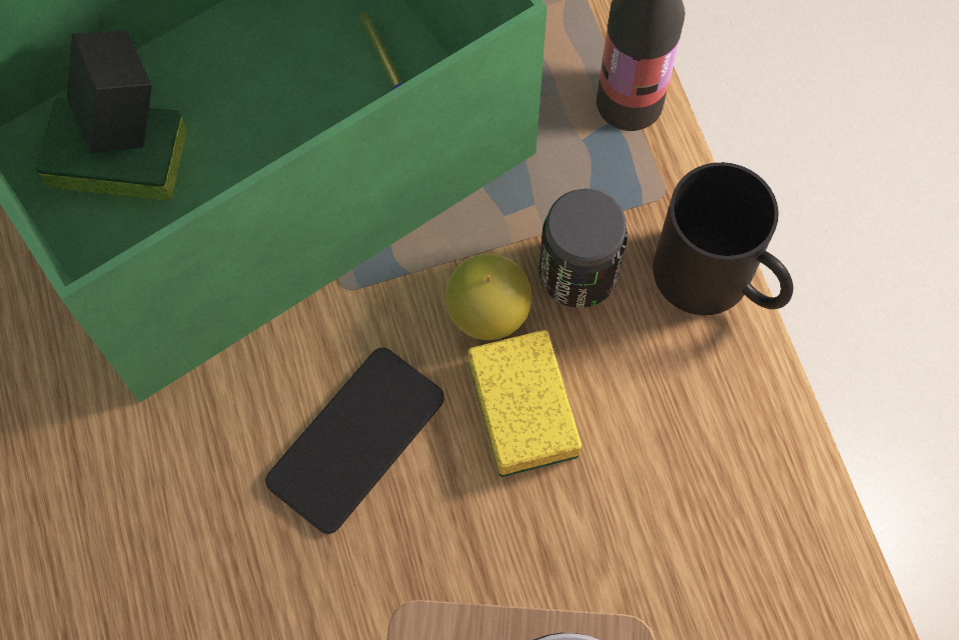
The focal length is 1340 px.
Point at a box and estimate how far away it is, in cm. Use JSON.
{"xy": [108, 90], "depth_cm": 107.7}
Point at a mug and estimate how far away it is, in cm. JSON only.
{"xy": [718, 226], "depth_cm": 114.5}
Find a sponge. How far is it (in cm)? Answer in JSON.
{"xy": [113, 167], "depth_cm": 113.7}
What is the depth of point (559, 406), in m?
1.064
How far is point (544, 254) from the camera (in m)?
1.074
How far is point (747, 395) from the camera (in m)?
1.100
